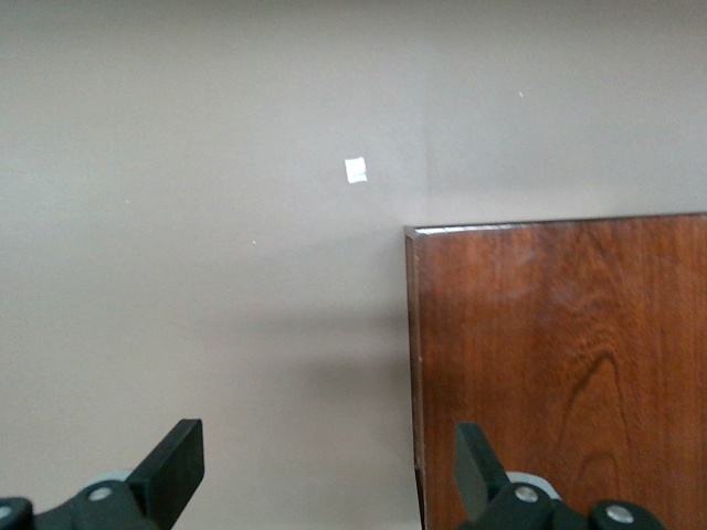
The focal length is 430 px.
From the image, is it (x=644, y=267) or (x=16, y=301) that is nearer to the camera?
(x=644, y=267)

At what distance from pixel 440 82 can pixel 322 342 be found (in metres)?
0.374

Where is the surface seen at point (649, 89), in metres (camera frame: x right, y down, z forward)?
(0.364, -0.224, 0.528)

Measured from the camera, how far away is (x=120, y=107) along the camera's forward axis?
0.565 metres

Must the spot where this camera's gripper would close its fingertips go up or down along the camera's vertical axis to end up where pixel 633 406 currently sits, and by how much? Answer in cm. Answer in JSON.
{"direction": "down", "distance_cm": 5.5}

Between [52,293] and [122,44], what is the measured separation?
1.157ft

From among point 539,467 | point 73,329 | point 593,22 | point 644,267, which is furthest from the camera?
point 73,329

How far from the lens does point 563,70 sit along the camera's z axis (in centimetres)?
53.1

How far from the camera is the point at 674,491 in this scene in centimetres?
36.9

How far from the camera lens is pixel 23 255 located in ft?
1.953

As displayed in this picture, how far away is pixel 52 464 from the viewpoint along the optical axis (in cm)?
62.7

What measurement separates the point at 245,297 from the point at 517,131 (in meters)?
0.417

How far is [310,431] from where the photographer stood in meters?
0.600

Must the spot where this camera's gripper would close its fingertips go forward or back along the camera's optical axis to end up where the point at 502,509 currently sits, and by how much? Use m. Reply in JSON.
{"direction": "back", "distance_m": 0.066}

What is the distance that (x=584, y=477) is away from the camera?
37.2 cm

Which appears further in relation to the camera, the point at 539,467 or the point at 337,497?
the point at 337,497

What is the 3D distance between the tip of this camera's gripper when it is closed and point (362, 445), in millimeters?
472

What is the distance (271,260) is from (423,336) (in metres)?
0.283

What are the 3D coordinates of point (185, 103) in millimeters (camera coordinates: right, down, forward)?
(-226, -219, 559)

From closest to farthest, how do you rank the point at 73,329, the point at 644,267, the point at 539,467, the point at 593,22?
the point at 644,267, the point at 539,467, the point at 593,22, the point at 73,329

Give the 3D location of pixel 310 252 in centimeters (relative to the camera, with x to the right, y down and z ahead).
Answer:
(-6.1, -2.3, 57.3)

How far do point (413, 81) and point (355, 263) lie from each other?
0.245 metres

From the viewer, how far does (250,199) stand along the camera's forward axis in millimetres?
569

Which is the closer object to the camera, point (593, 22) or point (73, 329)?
point (593, 22)

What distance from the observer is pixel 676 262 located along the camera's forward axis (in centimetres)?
34.8

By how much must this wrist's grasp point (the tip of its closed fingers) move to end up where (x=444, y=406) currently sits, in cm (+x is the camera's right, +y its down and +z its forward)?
(8.6, 5.7, 20.6)

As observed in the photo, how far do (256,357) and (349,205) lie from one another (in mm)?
244
